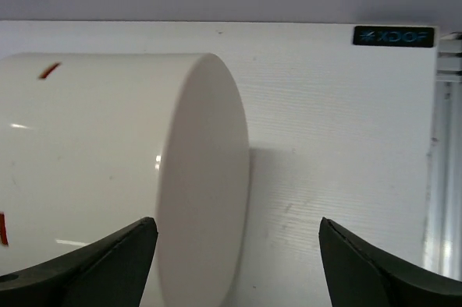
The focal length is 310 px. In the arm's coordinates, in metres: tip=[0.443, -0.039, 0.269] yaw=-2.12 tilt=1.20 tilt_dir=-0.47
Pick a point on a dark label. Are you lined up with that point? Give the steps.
Dark label: pixel (393, 36)
Where the gripper would land if lowered straight down: (283, 263)
Error right in the picture ≈ 0.164 m
Error up in the picture ≈ 0.312 m
Picture right, in the arm's axes = (cos(yaw), sin(yaw)) = (cos(-2.12), sin(-2.12)) = (-0.522, -0.853)
Picture up, in the arm's axes = (-sin(yaw), cos(yaw)) = (0.853, -0.522)
Move = error right · picture right + error up · picture up = 0.164 · (-0.522, -0.853) + 0.312 · (0.853, -0.522) = (0.181, -0.303) m
Target = tip + move = (0.443, -0.039) + (0.181, -0.303) = (0.624, -0.342) m
Length of the move = √(0.181² + (-0.303)²) = 0.353 m
Lined up (within 0.02 m)? 0.353 ≥ 0.02, so no
